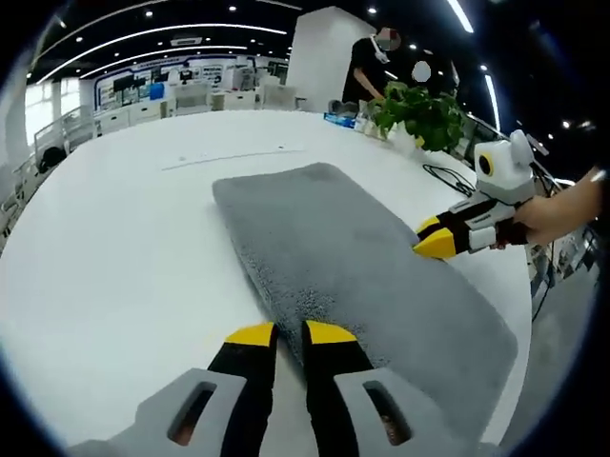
In terms of distance to the camera, between the potted green plant near 420,115 and the grey towel near 354,257 the larger belongs to the potted green plant.
Relative to the camera, the spot at pixel 176,307 sits at a depth of 117 mm.
The camera sees the spot at pixel 230,108 at a depth of 2092 mm.
Along the camera's viewing axis, the spot at pixel 317,282 is 137 mm out.
The z-distance from the camera to the spot at pixel 144,210 is 185 mm.
Looking at the spot at pixel 394,82 and the spot at pixel 270,96, the camera sits closer to the spot at pixel 394,82.
